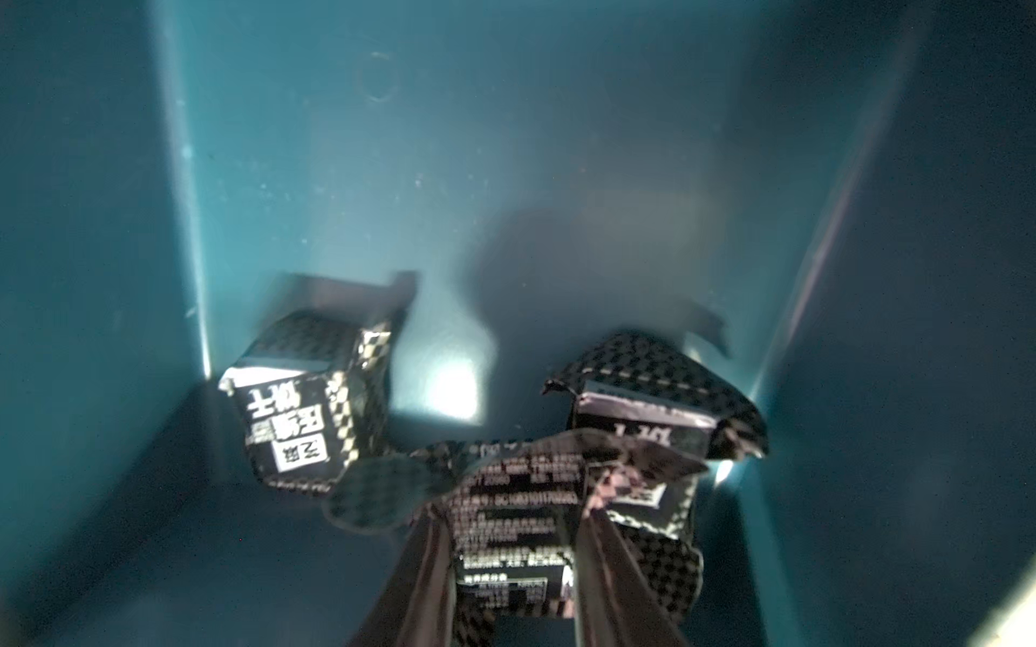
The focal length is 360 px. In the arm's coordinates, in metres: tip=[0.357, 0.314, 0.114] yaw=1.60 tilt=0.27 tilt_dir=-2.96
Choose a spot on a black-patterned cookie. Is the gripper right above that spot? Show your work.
Black-patterned cookie: pixel (516, 503)
Going straight down, the gripper lands at: (512, 524)
Gap right in the image: about 0.000 m
Gap up in the image: about 0.015 m
Image right, in the arm's axes = (cos(yaw), sin(yaw)) = (cos(1.60), sin(1.60)) = (-0.029, 1.000)
Image up, in the arm's axes = (-sin(yaw), cos(yaw)) = (-1.000, -0.029)
Move = gap right * image right + gap up * image up = 0.000 * (-0.029, 1.000) + 0.015 * (-1.000, -0.029) = (-0.015, 0.000) m
Target = tip + move = (0.357, 0.314) + (-0.015, 0.000) = (0.342, 0.314) m
Length of the move = sqrt((-0.015)^2 + 0.000^2) = 0.015 m
Lined up (within 0.02 m)? 0.015 < 0.02, so yes
